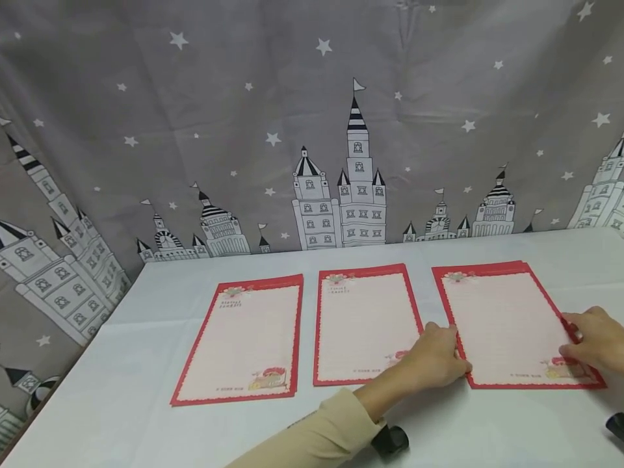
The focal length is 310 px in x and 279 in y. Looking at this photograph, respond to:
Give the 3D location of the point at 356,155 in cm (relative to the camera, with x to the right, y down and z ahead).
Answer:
(8.2, -16.0, 56.7)

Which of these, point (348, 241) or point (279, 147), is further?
point (348, 241)

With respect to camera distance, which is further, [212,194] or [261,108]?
[212,194]

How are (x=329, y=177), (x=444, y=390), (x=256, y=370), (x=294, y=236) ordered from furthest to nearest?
1. (x=294, y=236)
2. (x=329, y=177)
3. (x=256, y=370)
4. (x=444, y=390)

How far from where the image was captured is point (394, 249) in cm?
65.5

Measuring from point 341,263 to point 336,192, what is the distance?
0.518 ft

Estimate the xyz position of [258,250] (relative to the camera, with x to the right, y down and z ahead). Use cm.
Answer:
(-11.9, 4.0, 71.9)

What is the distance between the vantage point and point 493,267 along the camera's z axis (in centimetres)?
56.3

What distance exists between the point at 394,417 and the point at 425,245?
37.3cm

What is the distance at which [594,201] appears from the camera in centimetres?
58.6

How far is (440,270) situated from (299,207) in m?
0.310

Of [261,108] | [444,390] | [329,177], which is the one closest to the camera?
[444,390]

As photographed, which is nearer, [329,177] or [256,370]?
[256,370]

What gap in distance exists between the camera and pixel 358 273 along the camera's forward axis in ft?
1.988

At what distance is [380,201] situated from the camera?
617 millimetres

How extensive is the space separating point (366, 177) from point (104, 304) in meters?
0.549

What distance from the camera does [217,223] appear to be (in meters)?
0.673

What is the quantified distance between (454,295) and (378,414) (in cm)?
28.5

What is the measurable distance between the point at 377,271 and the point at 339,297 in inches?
3.84

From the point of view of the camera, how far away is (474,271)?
564 mm

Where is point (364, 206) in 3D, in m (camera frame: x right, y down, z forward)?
(0.107, -0.063, 0.634)

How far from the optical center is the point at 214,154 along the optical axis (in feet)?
1.922

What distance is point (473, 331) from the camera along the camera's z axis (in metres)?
0.461
